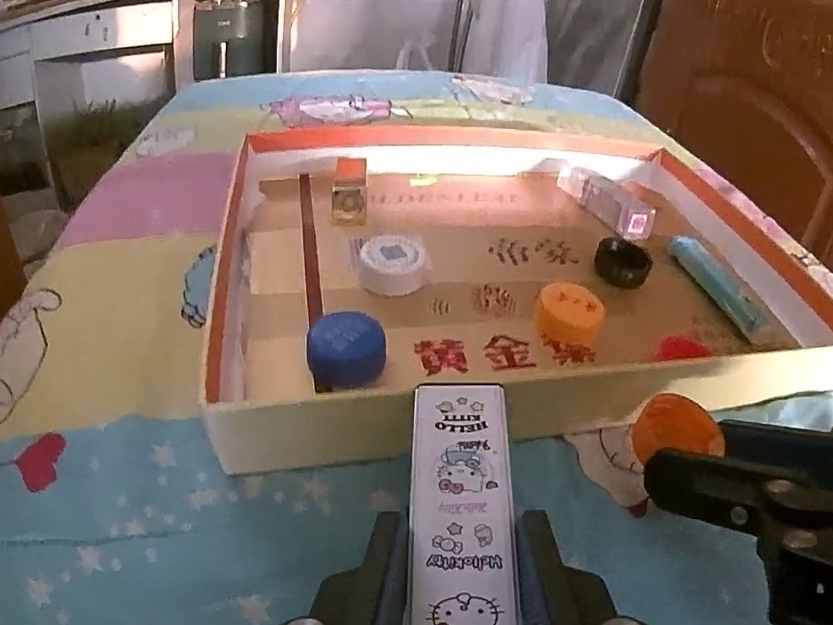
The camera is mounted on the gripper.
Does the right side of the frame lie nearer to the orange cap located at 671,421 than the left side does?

Yes.

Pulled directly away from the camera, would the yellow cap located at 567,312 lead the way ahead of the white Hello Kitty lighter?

Yes.

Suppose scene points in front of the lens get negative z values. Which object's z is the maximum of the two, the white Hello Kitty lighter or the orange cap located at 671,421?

The white Hello Kitty lighter.

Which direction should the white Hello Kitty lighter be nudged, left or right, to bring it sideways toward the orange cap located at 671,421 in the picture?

Right.

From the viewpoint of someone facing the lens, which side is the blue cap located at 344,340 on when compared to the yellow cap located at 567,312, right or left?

Right.

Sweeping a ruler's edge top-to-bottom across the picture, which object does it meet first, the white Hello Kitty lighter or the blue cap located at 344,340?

The blue cap.

